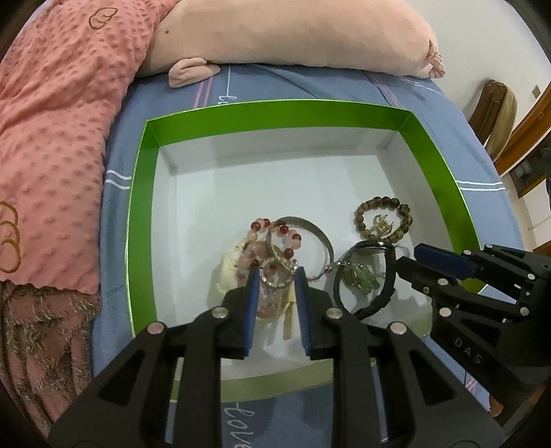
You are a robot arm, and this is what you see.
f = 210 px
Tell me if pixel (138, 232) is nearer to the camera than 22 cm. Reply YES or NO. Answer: YES
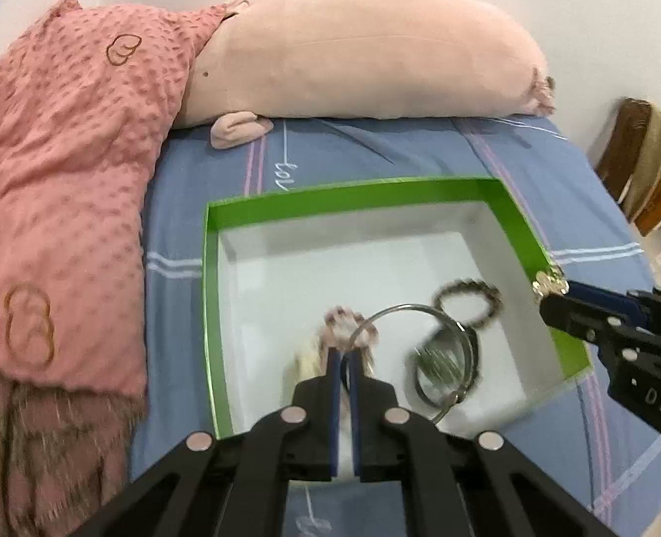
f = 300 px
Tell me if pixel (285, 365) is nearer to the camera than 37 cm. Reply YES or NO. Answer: YES
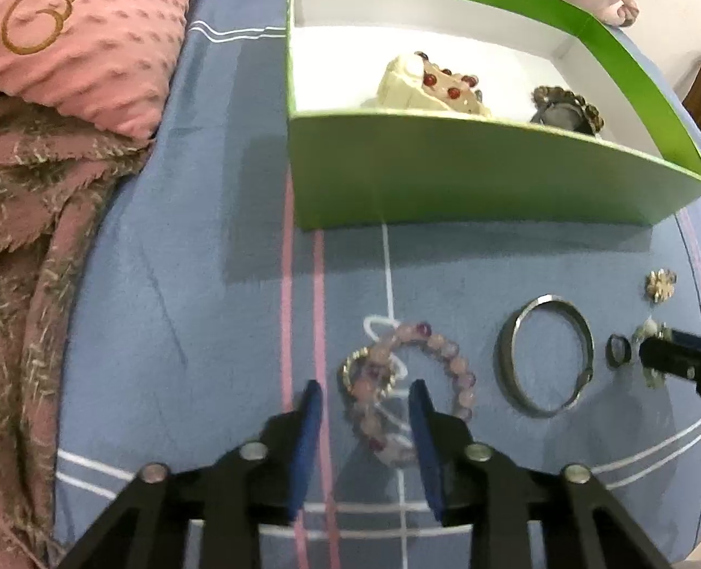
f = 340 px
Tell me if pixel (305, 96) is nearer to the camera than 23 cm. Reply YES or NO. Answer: YES
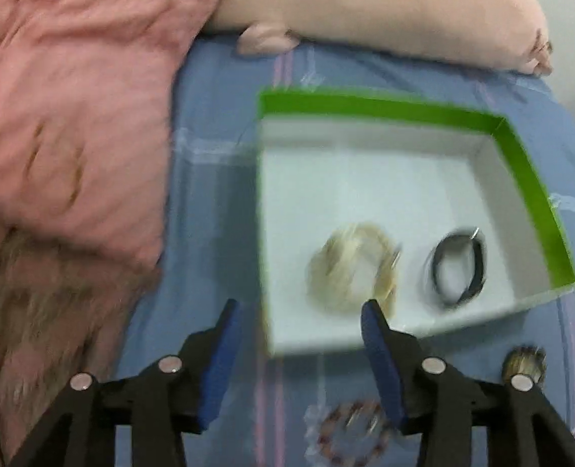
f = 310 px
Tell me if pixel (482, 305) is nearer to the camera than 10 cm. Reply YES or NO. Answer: NO
